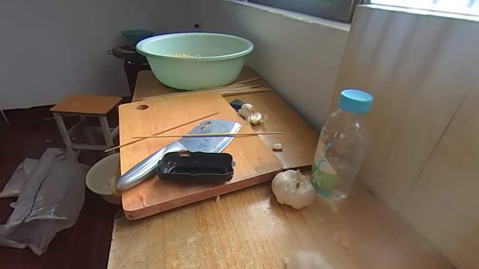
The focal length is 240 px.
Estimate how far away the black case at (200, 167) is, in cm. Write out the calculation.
Opposite edges: (158, 166), (233, 169)
Real size ≈ 10.9 cm
Apparent size = sqrt((233 - 158)^2 + (169 - 166)^2) = 75 px
Distance from the camera = focal length * real size / apparent size = 240 * 10.9 / 75 = 34.9 cm
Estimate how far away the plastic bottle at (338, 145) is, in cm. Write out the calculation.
Opposite edges: (355, 89), (327, 201)
Real size ≈ 16.1 cm
Apparent size = sqrt((355 - 327)^2 + (201 - 89)^2) = 115 px
Distance from the camera = focal length * real size / apparent size = 240 * 16.1 / 115 = 33.6 cm
